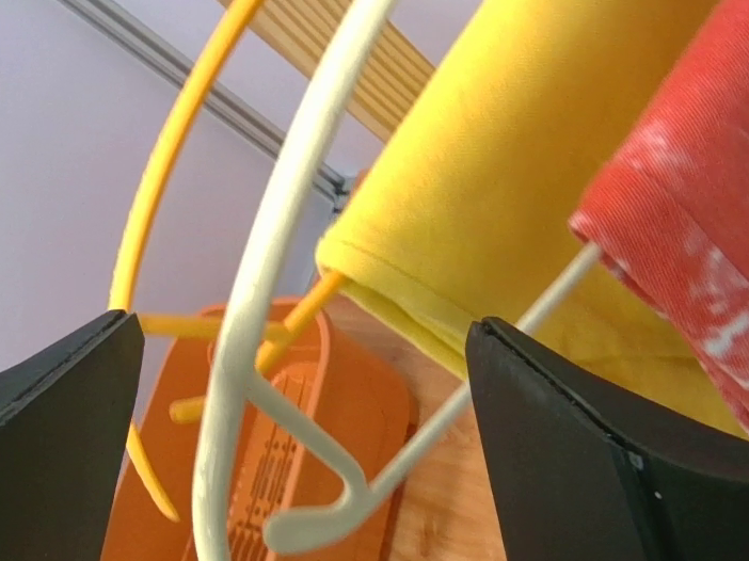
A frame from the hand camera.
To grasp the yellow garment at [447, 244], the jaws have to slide right.
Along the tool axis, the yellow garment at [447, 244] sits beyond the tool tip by 0.079 m.
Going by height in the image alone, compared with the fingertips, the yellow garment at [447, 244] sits higher.
